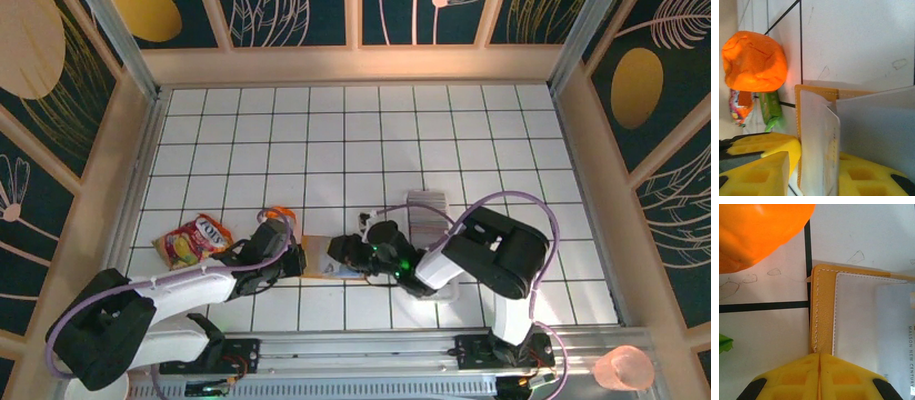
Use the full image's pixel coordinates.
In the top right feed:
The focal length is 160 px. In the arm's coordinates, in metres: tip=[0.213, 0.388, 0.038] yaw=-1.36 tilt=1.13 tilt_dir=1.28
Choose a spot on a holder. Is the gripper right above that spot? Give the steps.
Holder: pixel (814, 91)
Spot straight below the gripper: (842, 151)
Gap right in the image ≈ -0.029 m
Gap up in the image ≈ 0.041 m
Image right, in the arm's axes = (cos(yaw), sin(yaw)) = (cos(-1.36), sin(-1.36)) = (0.209, -0.978)
Image up, in the arm's axes = (-sin(yaw), cos(yaw)) = (0.978, 0.209)
Move = gap right * image right + gap up * image up = -0.029 * (0.209, -0.978) + 0.041 * (0.978, 0.209) = (0.034, 0.037) m
New position = tip + move = (0.213, 0.388) + (0.034, 0.037) = (0.247, 0.425) m
Distance to move = sqrt(0.034^2 + 0.037^2) = 0.050 m
Lined up (within 0.02 m)? 0.050 >= 0.02, so no
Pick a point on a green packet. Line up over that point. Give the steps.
Green packet: pixel (770, 112)
Spot straight below the gripper: (842, 151)
Gap right in the image ≈ -0.106 m
Gap up in the image ≈ 0.019 m
Image right, in the arm's axes = (cos(yaw), sin(yaw)) = (cos(-1.36), sin(-1.36)) = (0.209, -0.978)
Image up, in the arm's axes = (-sin(yaw), cos(yaw)) = (0.978, 0.209)
Move = gap right * image right + gap up * image up = -0.106 * (0.209, -0.978) + 0.019 * (0.978, 0.209) = (-0.004, 0.108) m
New position = tip + move = (0.213, 0.388) + (-0.004, 0.108) = (0.209, 0.496) m
Distance to move = sqrt((-0.004)^2 + 0.108^2) = 0.108 m
Lined up to begin with (within 0.02 m)? 0.108 >= 0.02, so no
